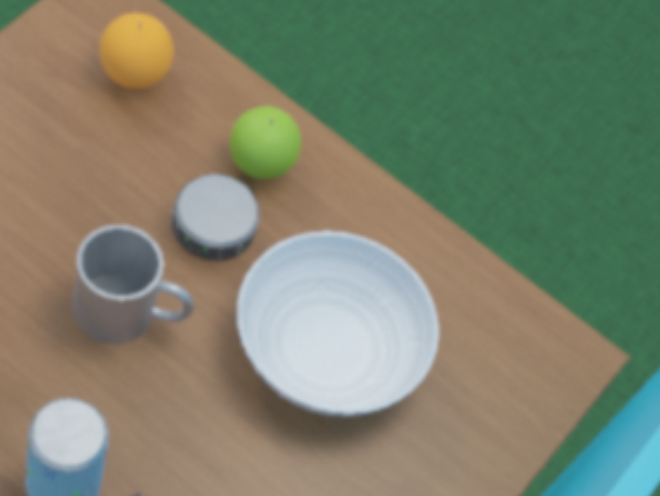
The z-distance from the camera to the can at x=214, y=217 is 1.39 meters.
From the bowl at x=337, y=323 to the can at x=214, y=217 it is 0.16 meters.
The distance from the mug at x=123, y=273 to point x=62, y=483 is 0.27 meters.
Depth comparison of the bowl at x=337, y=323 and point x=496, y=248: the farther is point x=496, y=248.
